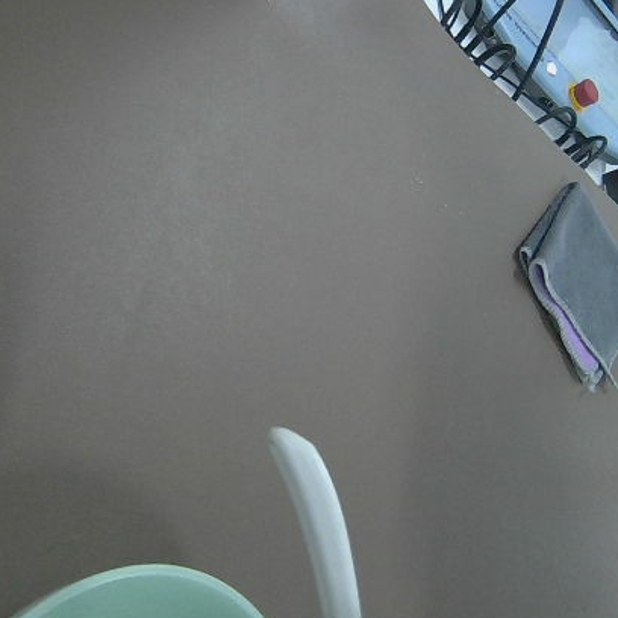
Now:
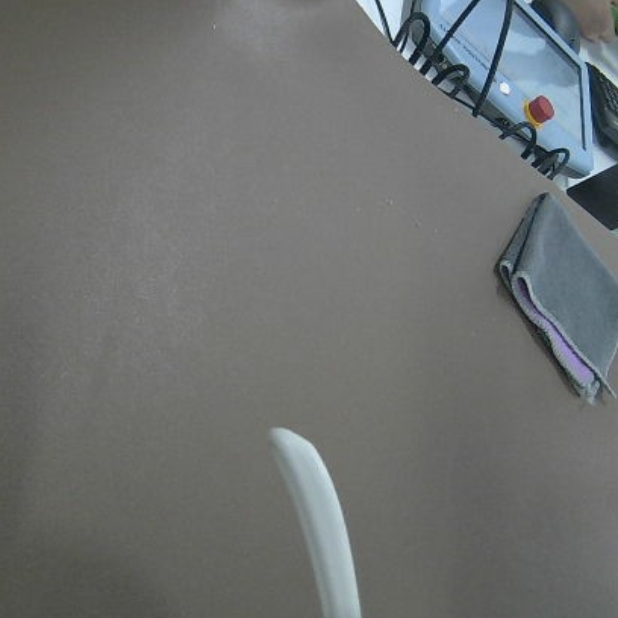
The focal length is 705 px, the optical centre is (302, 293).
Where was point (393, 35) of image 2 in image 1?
[445, 7]
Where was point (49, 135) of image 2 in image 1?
[106, 99]
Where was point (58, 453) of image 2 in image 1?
[94, 391]
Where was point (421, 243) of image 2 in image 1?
[445, 223]
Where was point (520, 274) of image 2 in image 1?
[538, 261]
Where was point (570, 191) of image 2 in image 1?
[605, 178]
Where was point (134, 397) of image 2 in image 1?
[163, 347]
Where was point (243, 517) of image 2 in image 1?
[251, 463]
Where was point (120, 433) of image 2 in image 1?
[149, 379]
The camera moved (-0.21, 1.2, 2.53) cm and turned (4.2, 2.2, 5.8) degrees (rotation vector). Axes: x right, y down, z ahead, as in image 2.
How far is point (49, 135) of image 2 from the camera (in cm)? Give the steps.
In image 1: (106, 99)
Lens distortion: small
With the camera's turn undone = (106, 99) rotated by (-4.2, -2.2, -5.8) degrees = (64, 173)
Disparity in y = 173 - 135 = 38 px
Pixels from centre = 173 - 293 = -120 px
Depth = (focal length * move down - pixels from centre * move ahead) / disparity = (705 * 1.2 - (-120) * 2.53) / 38 = (846 - (-303.6)) / 38 = 1149.6 / 38 = 30.3 cm
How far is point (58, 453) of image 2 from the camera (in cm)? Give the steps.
In image 1: (94, 391)
Lens distortion: small
With the camera's turn undone = (94, 391) rotated by (-4.2, -2.2, -5.8) degrees = (75, 468)
Disparity in x = 75 - 58 = 17 px
Pixels from centre = 75 - 302 = -227 px
Depth = (focal length * move right - pixels from centre * move ahead) / disparity = (705 * (-0.21) - (-227) * 2.53) / 17 = (-148.05 - (-574.31)) / 17 = 426.26 / 17 = 25.1 cm
